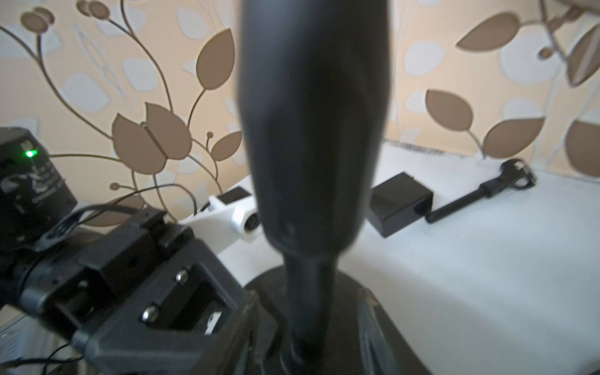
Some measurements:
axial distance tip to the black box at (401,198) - 9.8in
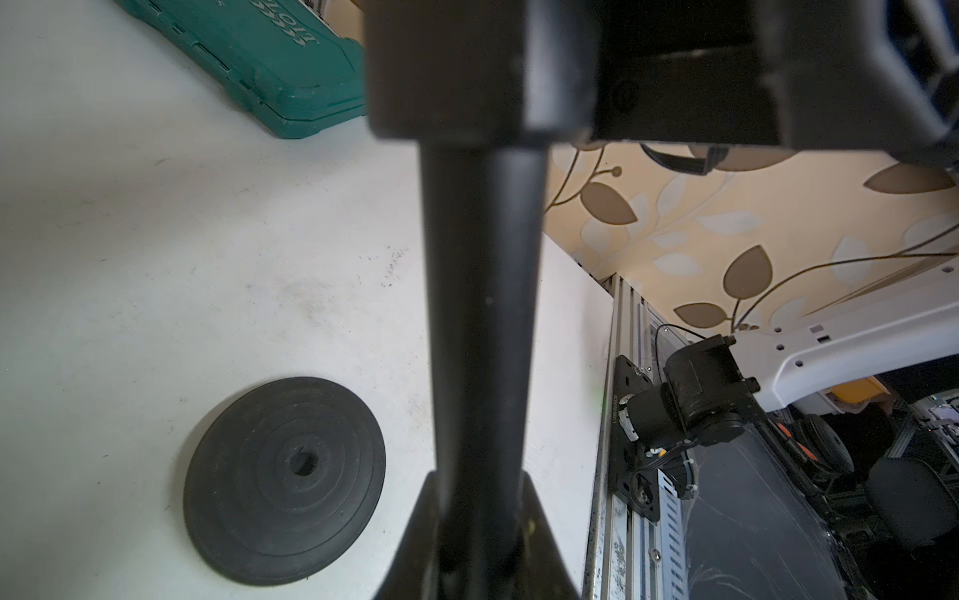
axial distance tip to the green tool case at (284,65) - 13.2in
